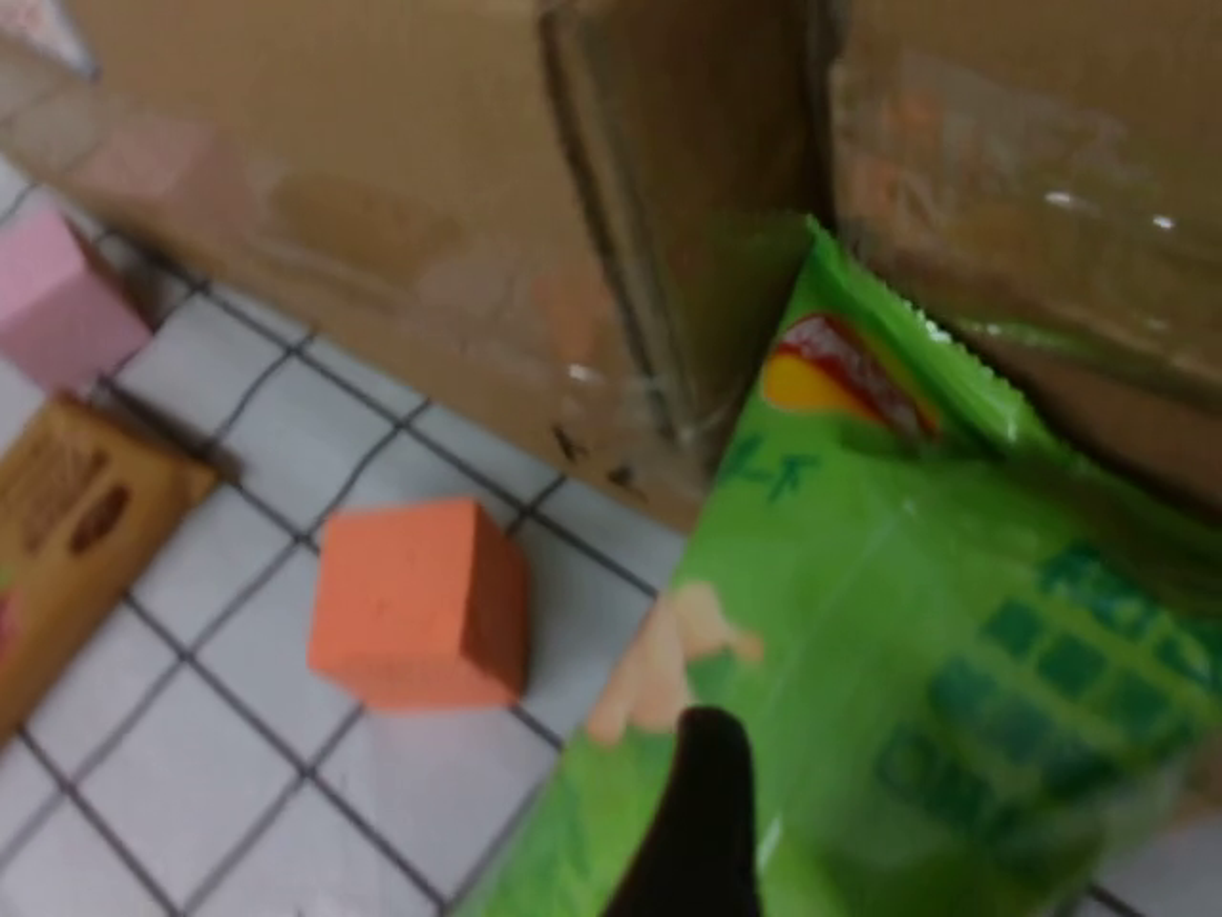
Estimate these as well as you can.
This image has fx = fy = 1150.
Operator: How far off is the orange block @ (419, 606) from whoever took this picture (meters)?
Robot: Approximately 0.242 m
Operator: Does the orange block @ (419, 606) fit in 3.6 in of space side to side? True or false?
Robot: True
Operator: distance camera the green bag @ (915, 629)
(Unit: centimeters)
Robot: Approximately 16.7 cm
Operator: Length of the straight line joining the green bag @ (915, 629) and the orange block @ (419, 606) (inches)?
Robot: Approximately 4.4 in
